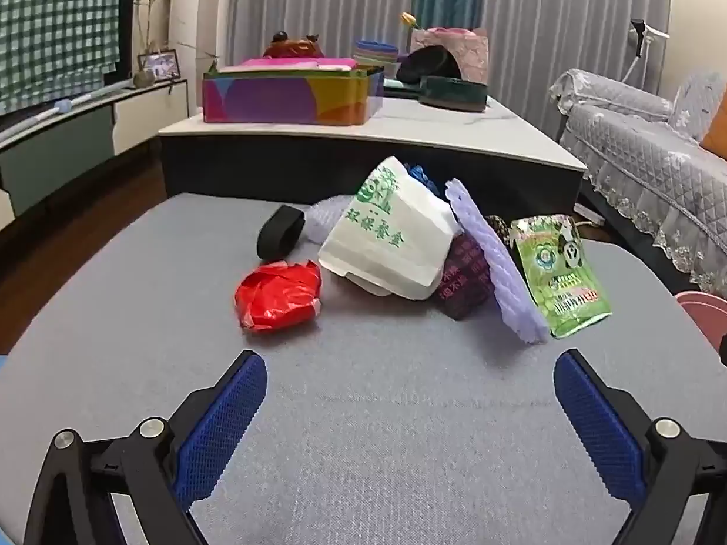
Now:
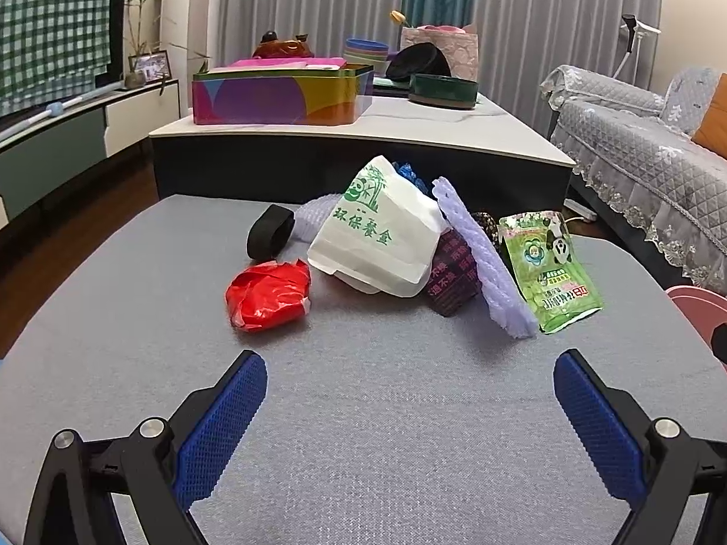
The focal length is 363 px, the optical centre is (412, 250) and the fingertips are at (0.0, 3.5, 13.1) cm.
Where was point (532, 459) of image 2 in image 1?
[541, 463]
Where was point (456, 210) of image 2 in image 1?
[469, 213]
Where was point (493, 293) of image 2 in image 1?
[506, 296]
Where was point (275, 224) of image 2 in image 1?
[285, 225]
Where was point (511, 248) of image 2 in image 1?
[523, 252]
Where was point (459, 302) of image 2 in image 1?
[470, 305]
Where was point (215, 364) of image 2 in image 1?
[220, 365]
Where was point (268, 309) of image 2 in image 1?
[278, 310]
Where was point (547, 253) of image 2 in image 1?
[558, 257]
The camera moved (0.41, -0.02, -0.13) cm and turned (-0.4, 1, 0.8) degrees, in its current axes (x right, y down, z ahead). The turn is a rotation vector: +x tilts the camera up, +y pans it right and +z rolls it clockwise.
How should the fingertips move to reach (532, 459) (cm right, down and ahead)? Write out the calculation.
Match in image 1: (541, 463)
Lens distortion: too large to triangulate
Estimated depth ≈ 19.1 cm
Right of the camera ≈ 7.6 cm
Down from the camera ≈ 13.1 cm
From the fingertips = (right, down, depth) − fingertips = (7.6, 13.1, 19.1) − (0.0, 3.5, 13.1) = (7.6, 9.6, 6.0) cm
If I closed now, would that point be between the fingertips? no
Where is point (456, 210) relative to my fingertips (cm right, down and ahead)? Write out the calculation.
Match in image 1: (469, 213)
Lens distortion: small
With the camera's turn undone = (469, 213) rotated by (0.4, -1, -0.8) degrees = (462, 210)
Disparity in x = 462 − 456 = 6 px, too small to triangulate
Estimated depth ≈ 29.3 cm
Right of the camera = (x − centre x) × depth ÷ focal length = (456 − 412) × 29.3 ÷ 363 = 3.6 cm
Down from the camera = (y − centre y) × depth ÷ focal length = (210 − 250) × 29.3 ÷ 363 = -3.2 cm
From the fingertips = (right, down, depth) − fingertips = (3.6, -3.2, 29.3) − (0.0, 3.5, 13.1) = (3.6, -6.7, 16.2) cm
If I closed now, would that point be between the fingertips? no
